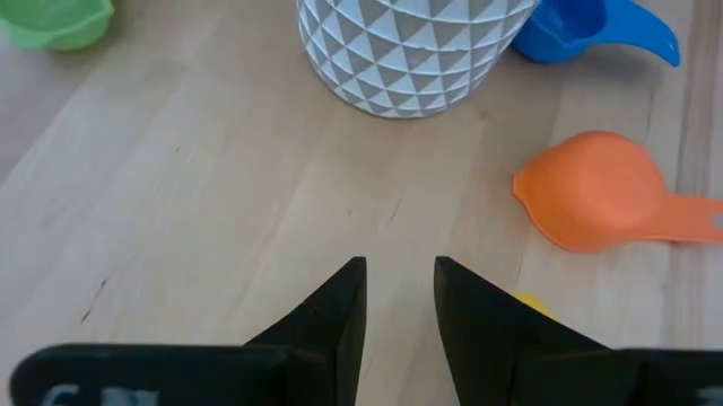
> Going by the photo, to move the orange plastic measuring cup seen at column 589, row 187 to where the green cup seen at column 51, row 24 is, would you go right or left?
Left
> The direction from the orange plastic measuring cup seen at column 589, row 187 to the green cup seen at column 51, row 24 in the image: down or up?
Up
